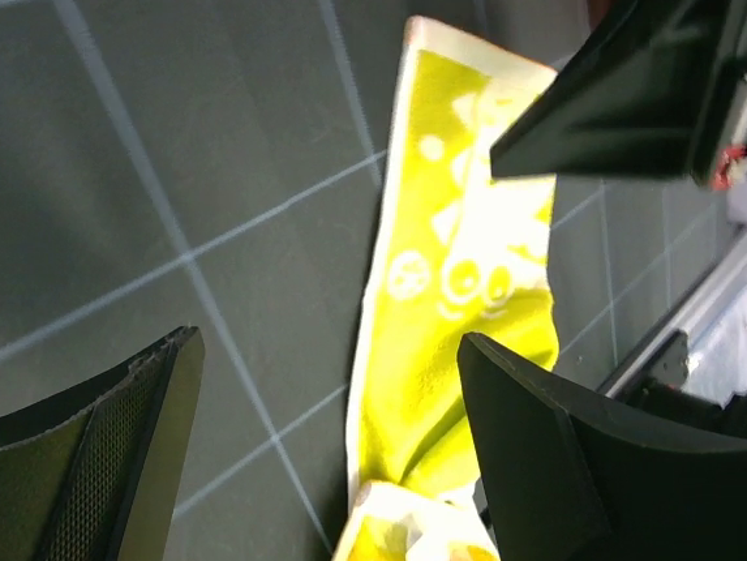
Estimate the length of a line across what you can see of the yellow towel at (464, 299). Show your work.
Physical size ≈ 27.2 cm
Edge pixels: (433, 497), (504, 51)
Size in the image = √((504 - 433)² + (497 - 51)²) = 452 px
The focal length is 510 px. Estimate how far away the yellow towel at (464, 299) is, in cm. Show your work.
Distance = focal length × physical size / size in the image = 510 × 27.2 / 452 = 30.7 cm
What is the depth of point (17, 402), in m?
0.194
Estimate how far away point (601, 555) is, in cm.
7.3
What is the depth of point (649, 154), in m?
0.217
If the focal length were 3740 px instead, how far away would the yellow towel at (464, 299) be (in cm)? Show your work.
Distance = focal length × physical size / size in the image = 3740 × 27.2 / 452 = 225.1 cm
